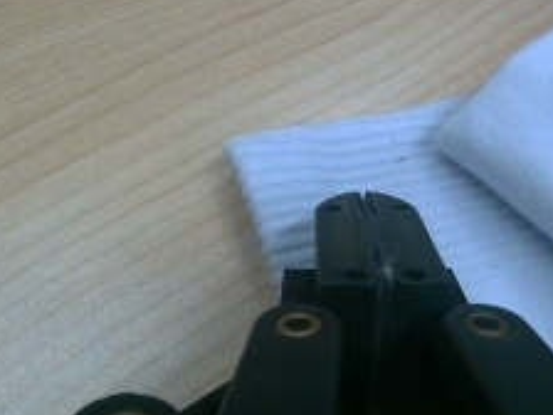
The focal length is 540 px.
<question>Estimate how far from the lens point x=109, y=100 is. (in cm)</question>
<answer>Point x=109, y=100 sits about 13.6 cm away.</answer>
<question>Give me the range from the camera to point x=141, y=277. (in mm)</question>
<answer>About 113 mm from the camera.</answer>
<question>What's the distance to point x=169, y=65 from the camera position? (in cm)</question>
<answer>The depth is 14.2 cm.</answer>
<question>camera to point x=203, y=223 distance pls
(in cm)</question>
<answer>12.0 cm or so.</answer>
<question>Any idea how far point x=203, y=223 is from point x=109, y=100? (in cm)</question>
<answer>Approximately 4.3 cm.</answer>
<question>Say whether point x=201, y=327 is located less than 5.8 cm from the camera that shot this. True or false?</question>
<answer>False.</answer>
